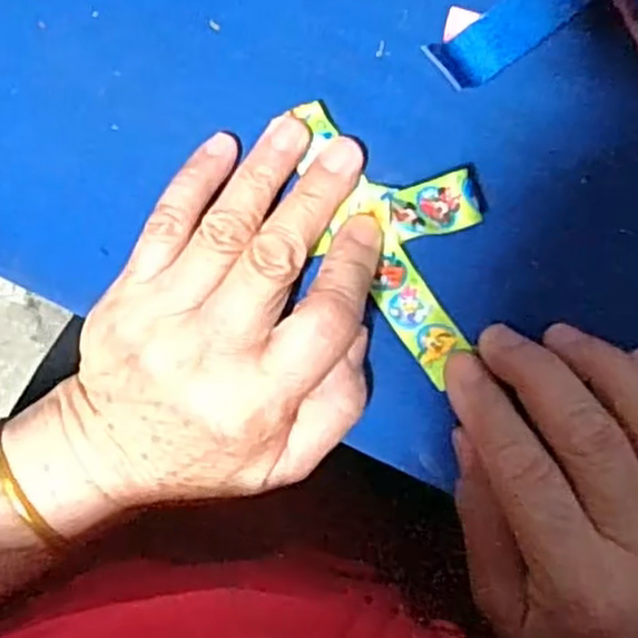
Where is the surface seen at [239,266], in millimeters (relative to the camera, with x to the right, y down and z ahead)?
(-29, -19, 289)

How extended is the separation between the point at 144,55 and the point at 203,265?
0.288 feet

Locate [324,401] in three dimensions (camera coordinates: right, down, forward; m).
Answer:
(0.002, 0.030, 0.304)

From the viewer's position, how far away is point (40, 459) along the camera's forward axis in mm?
318

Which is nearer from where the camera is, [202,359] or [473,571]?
[202,359]

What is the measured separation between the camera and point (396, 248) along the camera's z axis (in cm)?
30.9

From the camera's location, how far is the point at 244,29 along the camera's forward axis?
11.64 inches

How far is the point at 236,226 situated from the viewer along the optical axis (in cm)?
29.0

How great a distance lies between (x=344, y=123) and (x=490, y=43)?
0.200ft

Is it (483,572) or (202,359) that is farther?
(483,572)

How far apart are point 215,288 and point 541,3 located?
0.156 meters

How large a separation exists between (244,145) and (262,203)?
0.091 ft

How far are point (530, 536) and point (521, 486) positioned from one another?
0.017 m

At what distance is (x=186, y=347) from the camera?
0.932 ft

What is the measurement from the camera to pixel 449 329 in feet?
1.042

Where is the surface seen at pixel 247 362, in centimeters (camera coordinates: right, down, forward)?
(-2.5, 1.4, 28.1)

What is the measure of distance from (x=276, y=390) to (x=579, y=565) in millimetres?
116

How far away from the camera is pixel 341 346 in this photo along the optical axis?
279 millimetres

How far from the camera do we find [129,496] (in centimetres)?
31.7

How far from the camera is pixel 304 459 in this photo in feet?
1.025
